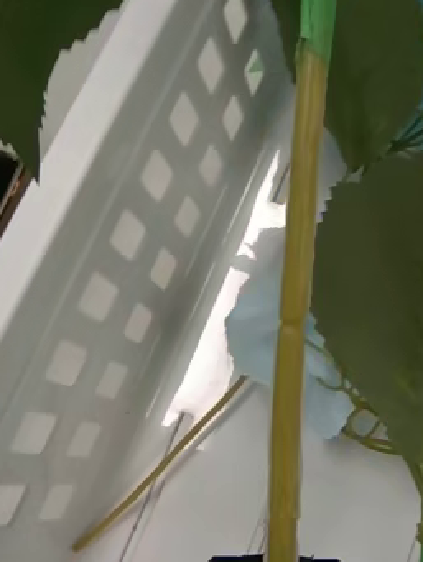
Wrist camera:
Input: Between point (x=60, y=237) and point (x=203, y=94), which is at greater depth?
Output: Point (x=203, y=94).
Input: So is point (x=144, y=51) further from the camera than 10 centimetres, would you say?
Output: Yes.
Input: How far does the camera sit from point (x=163, y=386)?
Output: 29 centimetres.
Input: How far into the scene is point (x=89, y=421), counting from the camera?
Output: 26 centimetres.
Input: I'd like the distance from the camera to point (x=46, y=234).
Output: 20 centimetres.
